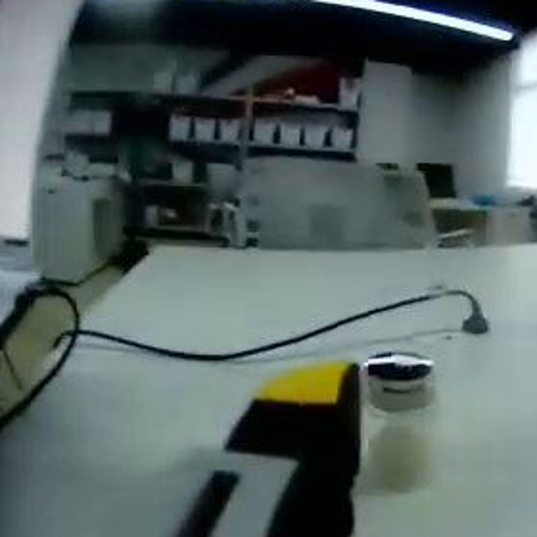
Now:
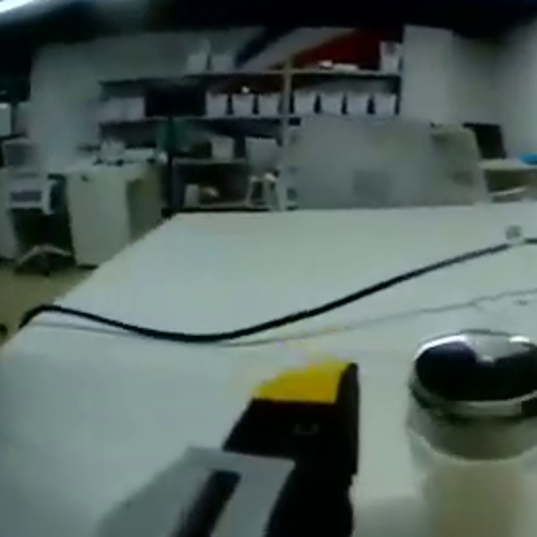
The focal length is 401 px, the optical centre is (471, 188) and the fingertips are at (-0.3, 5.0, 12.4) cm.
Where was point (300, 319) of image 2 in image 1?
[281, 346]
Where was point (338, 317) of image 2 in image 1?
[312, 344]
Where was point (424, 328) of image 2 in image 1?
[374, 352]
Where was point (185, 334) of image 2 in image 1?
[185, 353]
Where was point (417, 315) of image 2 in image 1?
[371, 345]
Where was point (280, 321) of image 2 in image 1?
[266, 347]
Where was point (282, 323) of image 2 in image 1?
[268, 348]
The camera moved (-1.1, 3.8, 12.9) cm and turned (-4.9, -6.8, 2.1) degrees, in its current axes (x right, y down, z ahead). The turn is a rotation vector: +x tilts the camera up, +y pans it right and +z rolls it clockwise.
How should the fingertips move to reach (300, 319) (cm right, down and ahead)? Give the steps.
In image 1: (281, 346)
Lens distortion: too large to triangulate
Estimated depth ≈ 27.6 cm
Right of the camera ≈ -13.1 cm
Down from the camera ≈ 10.0 cm
Offset = (right, down, depth) - fingertips = (-13.1, 10.0, 27.6) - (-0.3, 5.0, 12.4) = (-12.8, 5.0, 15.2) cm
Would closing now pinch that exact spot? no
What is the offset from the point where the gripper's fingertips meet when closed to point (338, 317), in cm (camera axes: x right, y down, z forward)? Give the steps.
In image 1: (312, 344)
Lens distortion: too large to triangulate
Estimated depth ≈ 32.2 cm
Right of the camera ≈ -11.5 cm
Down from the camera ≈ 11.2 cm
Offset = (right, down, depth) - fingertips = (-11.5, 11.2, 32.2) - (-0.3, 5.0, 12.4) = (-11.2, 6.2, 19.8) cm
Would closing now pinch that exact spot? no
